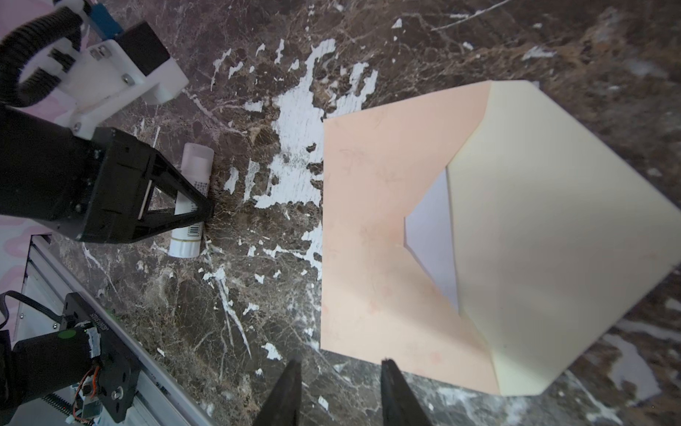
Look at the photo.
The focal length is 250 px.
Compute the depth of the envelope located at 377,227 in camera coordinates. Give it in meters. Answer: roughly 0.169 meters
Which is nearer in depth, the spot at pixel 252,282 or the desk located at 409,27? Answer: the desk located at 409,27
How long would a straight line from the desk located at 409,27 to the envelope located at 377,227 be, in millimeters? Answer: roughly 128 millimeters
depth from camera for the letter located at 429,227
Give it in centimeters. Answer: roughly 15.3 centimeters
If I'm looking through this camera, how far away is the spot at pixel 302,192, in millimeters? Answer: roughly 199 millimeters
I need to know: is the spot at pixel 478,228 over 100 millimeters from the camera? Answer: yes
